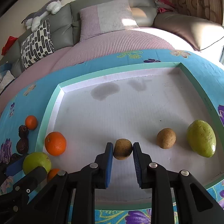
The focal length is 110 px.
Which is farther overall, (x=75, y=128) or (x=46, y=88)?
(x=46, y=88)

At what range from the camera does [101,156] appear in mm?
94

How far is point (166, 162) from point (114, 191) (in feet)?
0.255

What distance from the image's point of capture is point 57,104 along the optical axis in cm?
22.1

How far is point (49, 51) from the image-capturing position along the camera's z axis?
0.667 m

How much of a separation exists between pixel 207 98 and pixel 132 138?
0.144 m

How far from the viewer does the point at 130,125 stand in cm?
15.5

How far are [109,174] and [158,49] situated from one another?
383 mm

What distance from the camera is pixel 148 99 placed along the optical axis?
17.6 cm

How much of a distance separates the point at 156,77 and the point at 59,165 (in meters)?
0.251

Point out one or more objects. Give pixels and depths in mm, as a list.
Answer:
- tray floor (139, 106): 172 mm
- small brown fruit (122, 149): 114 mm
- oval green fruit (201, 138): 86 mm

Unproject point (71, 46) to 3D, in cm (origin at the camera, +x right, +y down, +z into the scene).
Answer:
(-38.6, -61.3, 79.3)

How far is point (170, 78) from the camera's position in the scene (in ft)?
0.645

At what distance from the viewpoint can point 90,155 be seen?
14.3 centimetres

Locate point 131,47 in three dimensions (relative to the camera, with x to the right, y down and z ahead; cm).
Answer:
(7.0, -25.4, 35.4)

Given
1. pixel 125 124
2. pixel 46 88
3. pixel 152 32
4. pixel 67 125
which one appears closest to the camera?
pixel 125 124

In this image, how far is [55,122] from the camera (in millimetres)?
200

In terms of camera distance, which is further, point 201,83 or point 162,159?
point 201,83
